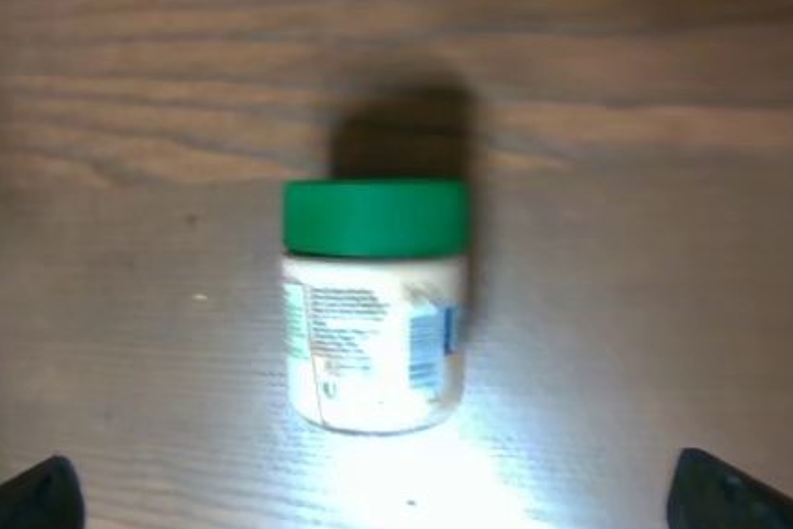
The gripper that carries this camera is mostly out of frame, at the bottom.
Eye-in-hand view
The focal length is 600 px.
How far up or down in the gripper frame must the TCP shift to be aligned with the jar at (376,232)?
0.010 meters up
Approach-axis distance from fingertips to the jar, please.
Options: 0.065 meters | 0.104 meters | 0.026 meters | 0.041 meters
0.104 meters
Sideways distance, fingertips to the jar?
0.003 meters to the right
